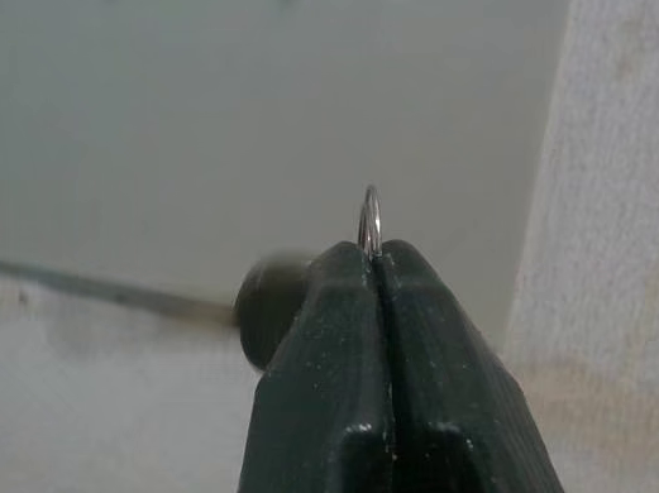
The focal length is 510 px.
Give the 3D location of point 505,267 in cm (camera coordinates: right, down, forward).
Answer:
(5.0, 0.6, 14.8)

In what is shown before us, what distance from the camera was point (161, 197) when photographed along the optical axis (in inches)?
6.36

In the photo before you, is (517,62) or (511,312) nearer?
(517,62)

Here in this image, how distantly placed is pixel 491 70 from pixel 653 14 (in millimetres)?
39

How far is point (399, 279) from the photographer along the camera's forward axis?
3.07 inches

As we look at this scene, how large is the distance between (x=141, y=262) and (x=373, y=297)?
0.121 m

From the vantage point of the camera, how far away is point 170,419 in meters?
0.196

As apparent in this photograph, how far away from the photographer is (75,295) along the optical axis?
186 millimetres

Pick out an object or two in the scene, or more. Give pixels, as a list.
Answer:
- thin metal key ring (371, 219)

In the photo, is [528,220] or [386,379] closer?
[386,379]

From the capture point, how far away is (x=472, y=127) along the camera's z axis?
5.37 inches

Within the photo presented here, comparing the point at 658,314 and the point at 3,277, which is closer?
the point at 658,314

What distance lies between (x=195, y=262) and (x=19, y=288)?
0.254 ft

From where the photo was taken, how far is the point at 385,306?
0.075 m

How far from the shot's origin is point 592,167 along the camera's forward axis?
0.446 ft

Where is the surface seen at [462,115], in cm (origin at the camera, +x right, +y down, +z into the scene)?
(3.5, -3.5, 13.6)

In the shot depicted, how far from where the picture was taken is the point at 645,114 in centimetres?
13.0
